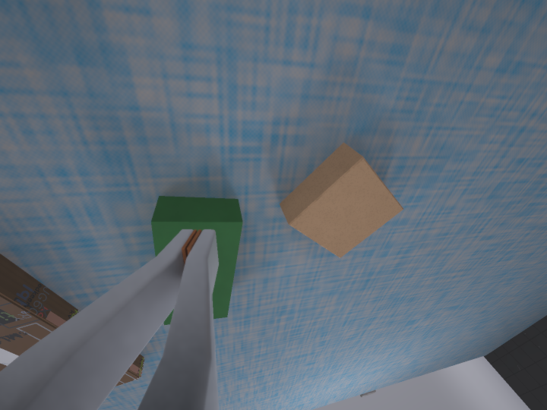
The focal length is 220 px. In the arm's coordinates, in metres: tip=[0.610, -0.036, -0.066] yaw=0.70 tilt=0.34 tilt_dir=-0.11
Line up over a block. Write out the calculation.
Block: at (202, 218)
Going straight down, the gripper lands at: (201, 226)
Gap right in the picture ≈ 0.001 m
Gap up in the picture ≈ 0.003 m
Picture right, in the arm's axes = (cos(yaw), sin(yaw)) = (cos(0.70), sin(0.70)) = (0.765, 0.644)
Picture up, in the arm's axes = (-sin(yaw), cos(yaw)) = (-0.644, 0.765)
Move = gap right · picture right + gap up · picture up = 0.001 · (0.765, 0.644) + 0.003 · (-0.644, 0.765) = (-0.001, 0.003) m
New position = tip + move = (0.610, -0.036) + (-0.001, 0.003) = (0.609, -0.033) m
Distance to move = √((-0.001)² + 0.003²) = 0.003 m
Already lined up (within 0.02 m)? 0.003 < 0.02, so yes
